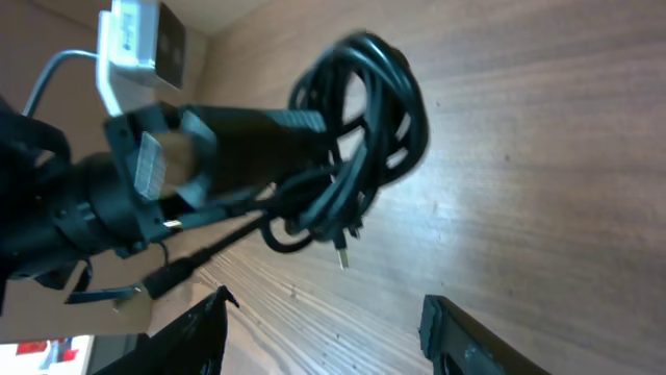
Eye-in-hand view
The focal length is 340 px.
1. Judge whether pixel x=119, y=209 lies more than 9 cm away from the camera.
Yes.
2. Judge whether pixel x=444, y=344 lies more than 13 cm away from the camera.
No.
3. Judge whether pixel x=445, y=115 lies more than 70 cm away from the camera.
No.
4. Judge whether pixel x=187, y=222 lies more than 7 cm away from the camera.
Yes.
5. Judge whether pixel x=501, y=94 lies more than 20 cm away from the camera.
Yes.
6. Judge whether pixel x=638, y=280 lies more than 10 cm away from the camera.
Yes.
